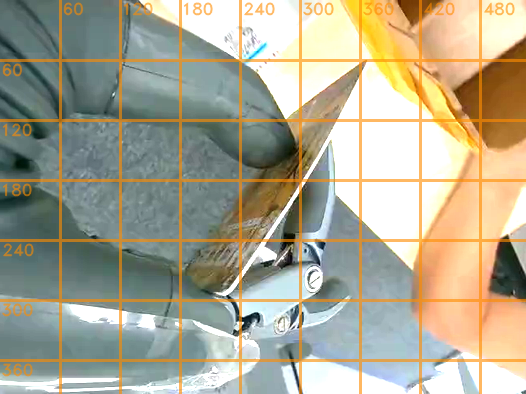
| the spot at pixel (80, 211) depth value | 1.2 m |
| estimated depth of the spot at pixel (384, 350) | 2.6 m |
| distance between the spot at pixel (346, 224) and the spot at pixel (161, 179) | 0.8 m |
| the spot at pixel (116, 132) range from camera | 1.1 m |
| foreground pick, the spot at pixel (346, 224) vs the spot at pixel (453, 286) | the spot at pixel (453, 286) |
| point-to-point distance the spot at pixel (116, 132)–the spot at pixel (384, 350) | 2.4 m |
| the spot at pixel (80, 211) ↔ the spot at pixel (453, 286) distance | 1.1 m |
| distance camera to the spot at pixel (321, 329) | 2.1 m |
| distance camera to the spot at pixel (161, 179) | 1.2 m |
